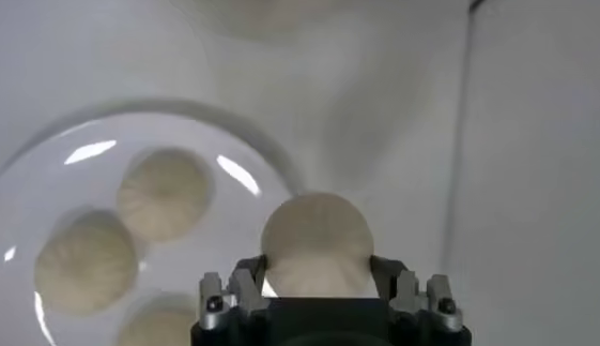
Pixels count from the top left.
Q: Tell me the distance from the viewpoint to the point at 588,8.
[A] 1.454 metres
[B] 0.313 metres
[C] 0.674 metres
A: B
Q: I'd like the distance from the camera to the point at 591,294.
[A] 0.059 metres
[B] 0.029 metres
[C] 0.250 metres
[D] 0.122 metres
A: C
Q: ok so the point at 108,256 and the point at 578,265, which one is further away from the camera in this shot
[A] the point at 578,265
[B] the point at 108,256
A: B
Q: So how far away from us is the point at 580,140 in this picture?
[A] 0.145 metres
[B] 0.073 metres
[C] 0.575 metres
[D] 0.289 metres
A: D
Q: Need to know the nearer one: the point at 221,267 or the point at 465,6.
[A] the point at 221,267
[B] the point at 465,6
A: A
